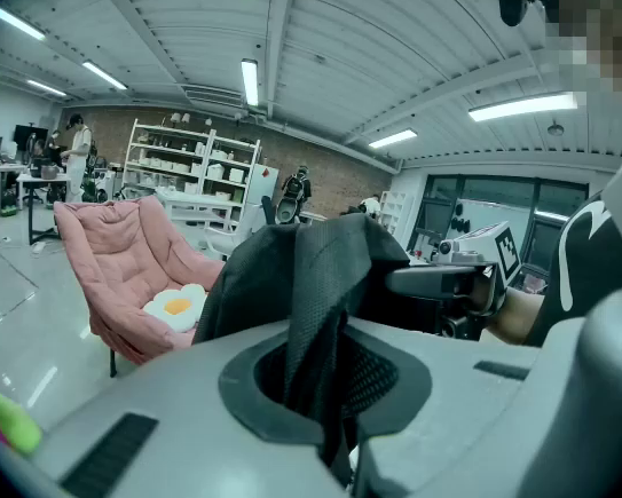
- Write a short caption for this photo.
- A fisheye view of a bright workshop with padded seating, shelves and people at work.
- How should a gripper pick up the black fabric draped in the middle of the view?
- Pinch a loose fold of the fabric and lift it slowly so that it doesn't snag on the things around it.
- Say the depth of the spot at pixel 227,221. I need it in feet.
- approx. 6.7 feet
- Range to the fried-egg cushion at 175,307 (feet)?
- approx. 2.4 feet
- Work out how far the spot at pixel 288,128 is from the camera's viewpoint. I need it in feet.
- approx. 11.5 feet
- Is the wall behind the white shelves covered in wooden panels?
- No, the wall behind the shelves is brick.
